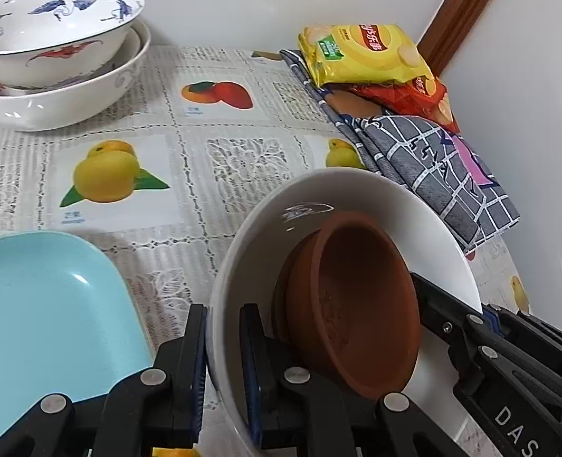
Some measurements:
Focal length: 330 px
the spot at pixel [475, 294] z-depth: 0.129m.
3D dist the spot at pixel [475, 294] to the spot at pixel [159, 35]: 0.446m.
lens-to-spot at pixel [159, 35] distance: 0.359m.
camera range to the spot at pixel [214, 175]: 0.277m.
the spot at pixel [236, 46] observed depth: 0.429m.
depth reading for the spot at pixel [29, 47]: 0.228m.
